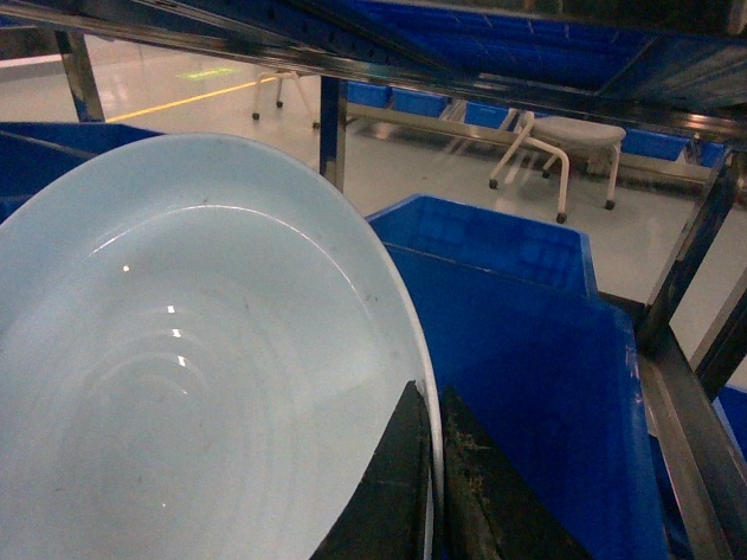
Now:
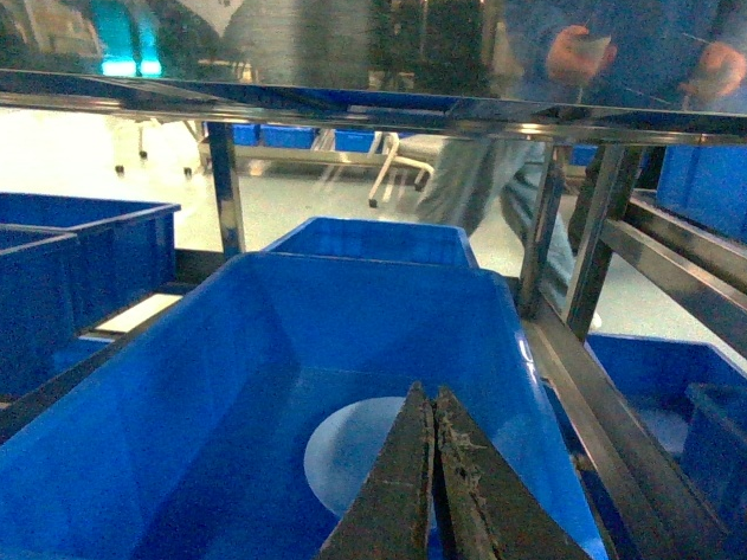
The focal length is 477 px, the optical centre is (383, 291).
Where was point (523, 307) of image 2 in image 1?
[643, 338]
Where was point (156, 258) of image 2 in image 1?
hidden
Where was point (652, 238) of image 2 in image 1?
out of view
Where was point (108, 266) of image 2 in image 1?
hidden
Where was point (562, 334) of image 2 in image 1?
[690, 388]
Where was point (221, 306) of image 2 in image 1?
hidden
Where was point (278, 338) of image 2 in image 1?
hidden
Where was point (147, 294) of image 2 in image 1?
hidden
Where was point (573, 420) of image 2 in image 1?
[684, 505]
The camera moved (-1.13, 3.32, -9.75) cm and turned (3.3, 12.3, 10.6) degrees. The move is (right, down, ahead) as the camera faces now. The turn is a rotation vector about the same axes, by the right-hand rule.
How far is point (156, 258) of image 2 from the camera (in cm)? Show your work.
In image 1: hidden, so can't triangulate
Depth by eye: about 103.1 cm
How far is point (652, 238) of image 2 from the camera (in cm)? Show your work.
In image 1: out of view, so can't triangulate
Depth by eye: about 81.2 cm
